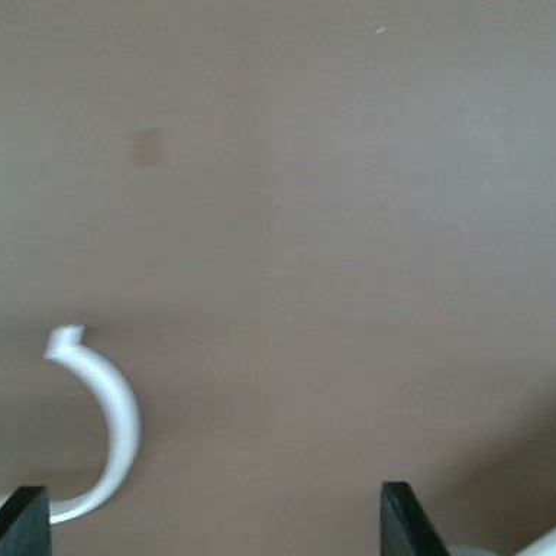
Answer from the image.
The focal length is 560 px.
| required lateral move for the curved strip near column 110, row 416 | left |
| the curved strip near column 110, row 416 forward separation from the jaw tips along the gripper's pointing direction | 327 millimetres |
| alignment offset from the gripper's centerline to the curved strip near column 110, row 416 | left: 117 millimetres, then down: 84 millimetres |
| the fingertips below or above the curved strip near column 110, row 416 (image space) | below |
